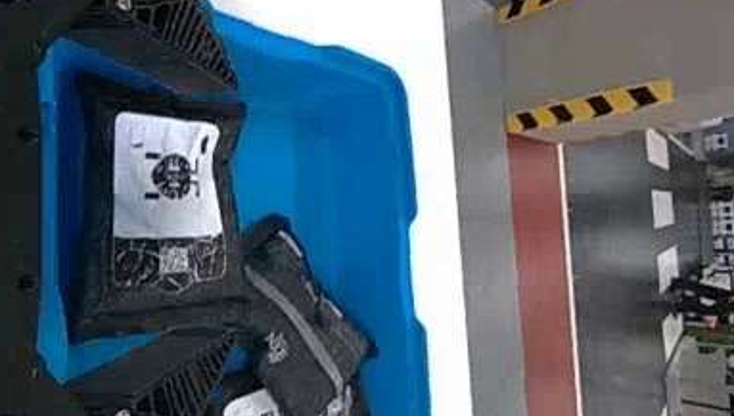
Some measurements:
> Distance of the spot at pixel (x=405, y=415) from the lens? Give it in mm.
322 millimeters.
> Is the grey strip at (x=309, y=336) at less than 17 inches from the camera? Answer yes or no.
Yes.
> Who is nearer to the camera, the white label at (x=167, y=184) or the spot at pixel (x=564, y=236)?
The white label at (x=167, y=184).
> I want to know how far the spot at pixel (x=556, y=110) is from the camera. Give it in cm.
214.8 centimeters.
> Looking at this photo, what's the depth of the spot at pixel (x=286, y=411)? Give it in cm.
26.7 centimeters.
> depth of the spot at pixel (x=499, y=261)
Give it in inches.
85.7 inches.
